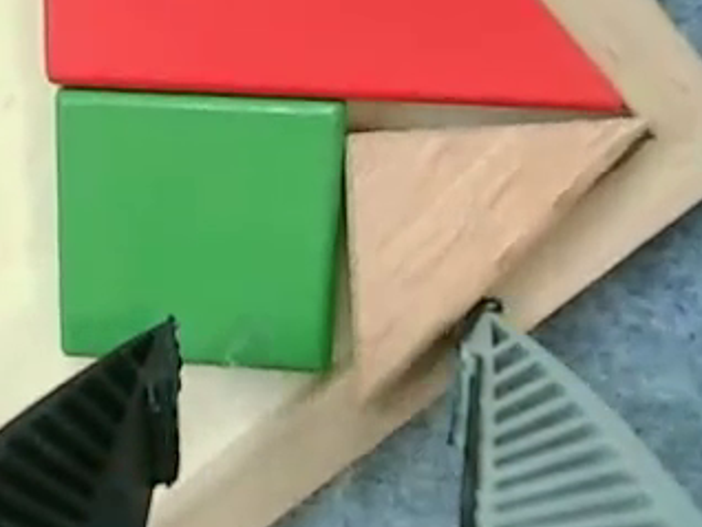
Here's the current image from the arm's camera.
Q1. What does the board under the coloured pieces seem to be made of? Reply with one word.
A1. Wood

Q2. Please tell me the depth of the green square at (201, 221) as seen from the camera. Reply in plain English.
A2. The picture puts the green square at (201, 221) at a depth of 12.3 cm.

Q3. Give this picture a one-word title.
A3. Shapes

Q4. Find the depth of pixel (5, 49). Reply in plain English.
A4. Pixel (5, 49) lies at roughly 12.4 cm from the camera.

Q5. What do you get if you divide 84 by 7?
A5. Dividing 84 by 7 gives 12.

Q6. Estimate the distance that separates pixel (109, 501) and the green square at (201, 221). Reply in plain English.
A6. The actual distance between pixel (109, 501) and the green square at (201, 221) is close to 3.8 cm.

Q7. Check whether the distance from the camera to pixel (250, 356) exceeds 7 cm. Yes or no?
A7. Yes

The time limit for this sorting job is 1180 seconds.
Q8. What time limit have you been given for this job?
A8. The time limit is 1180 seconds.

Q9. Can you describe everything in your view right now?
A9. A green square block and a plain wooden triangular piece sit side by side on a pale wooden board, with a red piece above them. My two gripper fingers, one dark and one grey, reach in from the bottom corners. A mottled blue-grey surface shows beyond the edge of the board.

